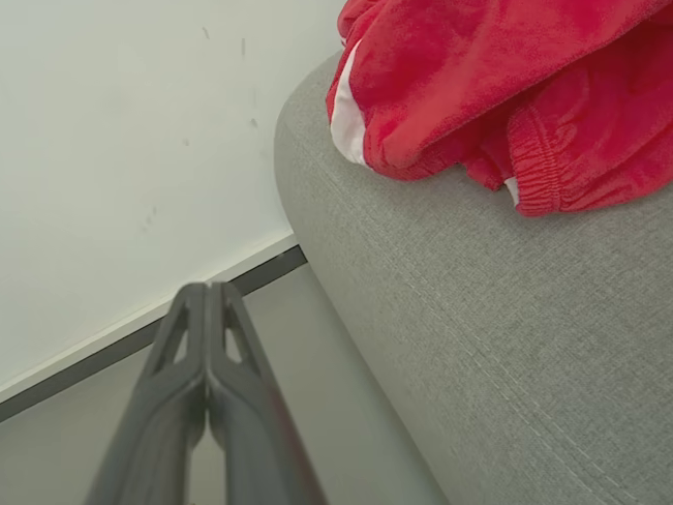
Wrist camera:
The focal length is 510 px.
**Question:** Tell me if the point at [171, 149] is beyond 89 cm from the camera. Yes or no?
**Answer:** no

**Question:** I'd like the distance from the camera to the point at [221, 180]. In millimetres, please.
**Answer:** 693 mm

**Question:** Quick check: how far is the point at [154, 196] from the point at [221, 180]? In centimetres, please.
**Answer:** 9.7 cm

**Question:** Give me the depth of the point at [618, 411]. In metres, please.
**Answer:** 0.203 m

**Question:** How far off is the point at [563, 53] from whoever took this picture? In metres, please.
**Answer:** 0.212 m

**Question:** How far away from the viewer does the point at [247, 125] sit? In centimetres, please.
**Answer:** 66.6 cm

